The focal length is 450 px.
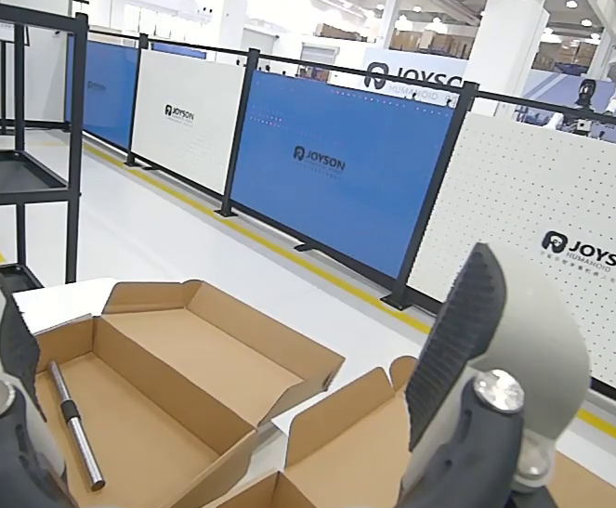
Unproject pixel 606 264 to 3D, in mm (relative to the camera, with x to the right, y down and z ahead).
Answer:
(1011, 45, 1621)

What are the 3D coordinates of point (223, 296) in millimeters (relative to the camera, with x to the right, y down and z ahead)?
(-144, 80, 750)

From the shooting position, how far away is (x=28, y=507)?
0.204 ft

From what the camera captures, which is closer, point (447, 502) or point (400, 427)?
point (447, 502)

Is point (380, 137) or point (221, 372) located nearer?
point (221, 372)

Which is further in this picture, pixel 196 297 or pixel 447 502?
pixel 196 297

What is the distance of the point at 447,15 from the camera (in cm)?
574.9

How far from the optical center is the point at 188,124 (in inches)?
116.08

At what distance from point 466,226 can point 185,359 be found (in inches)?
60.47

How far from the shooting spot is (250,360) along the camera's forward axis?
67.7 cm

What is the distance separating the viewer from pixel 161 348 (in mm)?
632

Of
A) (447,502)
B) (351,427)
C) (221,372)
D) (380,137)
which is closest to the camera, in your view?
(447,502)

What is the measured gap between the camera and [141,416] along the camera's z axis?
567 mm

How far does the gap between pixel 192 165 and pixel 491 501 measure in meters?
3.086

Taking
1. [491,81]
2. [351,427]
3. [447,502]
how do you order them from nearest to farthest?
1. [447,502]
2. [351,427]
3. [491,81]

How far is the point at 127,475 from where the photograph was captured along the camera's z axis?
48.8 centimetres

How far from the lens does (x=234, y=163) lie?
108.03 inches

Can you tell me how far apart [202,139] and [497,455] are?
3000 mm

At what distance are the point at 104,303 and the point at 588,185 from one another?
63.46 inches

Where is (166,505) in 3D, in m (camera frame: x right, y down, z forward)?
(-0.122, 0.221, 0.387)

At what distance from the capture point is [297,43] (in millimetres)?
5431

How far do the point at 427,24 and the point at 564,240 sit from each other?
5.011 meters

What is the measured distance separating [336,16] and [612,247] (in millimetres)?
5014
